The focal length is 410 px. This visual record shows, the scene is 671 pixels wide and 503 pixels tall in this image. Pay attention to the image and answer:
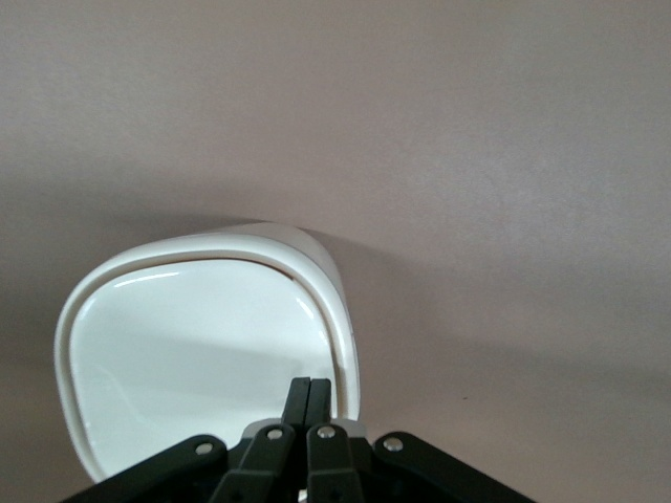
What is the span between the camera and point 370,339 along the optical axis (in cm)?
31.1

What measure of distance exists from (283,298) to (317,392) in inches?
1.72

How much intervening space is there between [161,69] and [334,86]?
0.120 metres

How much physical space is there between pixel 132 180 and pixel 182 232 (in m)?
0.051

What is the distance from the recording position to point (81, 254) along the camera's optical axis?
300 mm

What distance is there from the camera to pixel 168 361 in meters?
0.173

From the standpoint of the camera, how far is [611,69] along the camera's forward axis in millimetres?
276

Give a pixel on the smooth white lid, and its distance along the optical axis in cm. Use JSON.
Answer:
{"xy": [200, 345], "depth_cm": 17.1}

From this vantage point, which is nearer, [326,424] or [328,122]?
[326,424]

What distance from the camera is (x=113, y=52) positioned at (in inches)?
10.84

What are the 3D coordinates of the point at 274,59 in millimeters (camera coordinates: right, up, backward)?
(-45, 133, -276)

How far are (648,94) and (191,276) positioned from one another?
0.322m

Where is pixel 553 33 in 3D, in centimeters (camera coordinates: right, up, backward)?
(14.5, 14.9, -27.2)

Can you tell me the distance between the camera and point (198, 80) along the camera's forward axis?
0.278 meters

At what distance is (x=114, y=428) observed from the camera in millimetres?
178

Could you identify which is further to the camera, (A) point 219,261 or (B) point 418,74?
(B) point 418,74

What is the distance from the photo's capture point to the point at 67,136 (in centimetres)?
28.5
